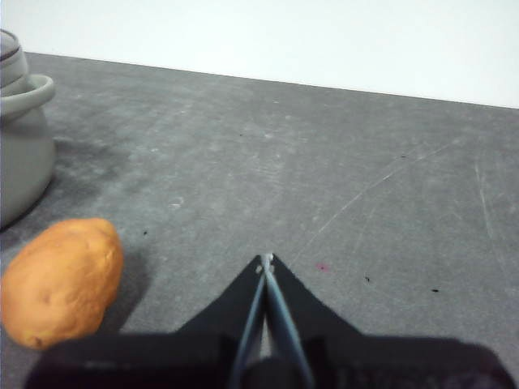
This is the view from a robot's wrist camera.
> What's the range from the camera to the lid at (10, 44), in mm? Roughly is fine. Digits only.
317
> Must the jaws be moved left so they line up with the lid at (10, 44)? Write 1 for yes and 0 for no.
1
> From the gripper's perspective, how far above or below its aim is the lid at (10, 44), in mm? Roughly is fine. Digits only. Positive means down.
-79
